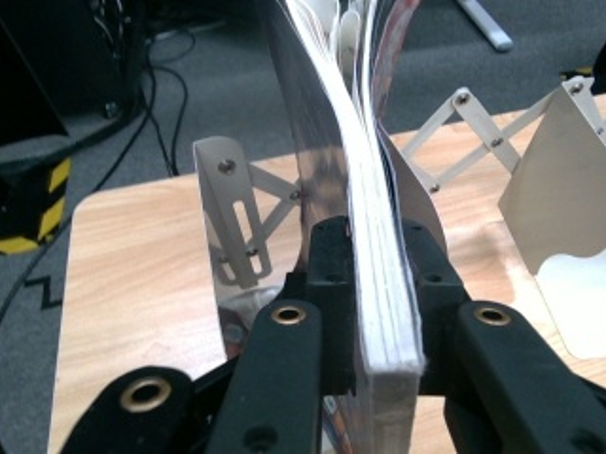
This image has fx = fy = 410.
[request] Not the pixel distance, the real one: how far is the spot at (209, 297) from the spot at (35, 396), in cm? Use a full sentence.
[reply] The direct distance between the spot at (209, 297) and the spot at (35, 396) works out to 82.3 centimetres.
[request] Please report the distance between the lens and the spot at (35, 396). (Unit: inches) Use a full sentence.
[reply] Seen from the camera, the spot at (35, 396) lies at a depth of 36.4 inches.
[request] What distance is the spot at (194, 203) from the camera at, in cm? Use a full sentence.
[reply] The spot at (194, 203) appears at a camera distance of 41.0 centimetres.
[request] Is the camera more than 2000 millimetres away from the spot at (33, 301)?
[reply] No
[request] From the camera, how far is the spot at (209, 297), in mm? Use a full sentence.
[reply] In this image, the depth of the spot at (209, 297) is roughly 353 millimetres.
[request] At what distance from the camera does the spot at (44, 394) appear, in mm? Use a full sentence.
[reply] Looking through the camera, the spot at (44, 394) is about 926 millimetres away.
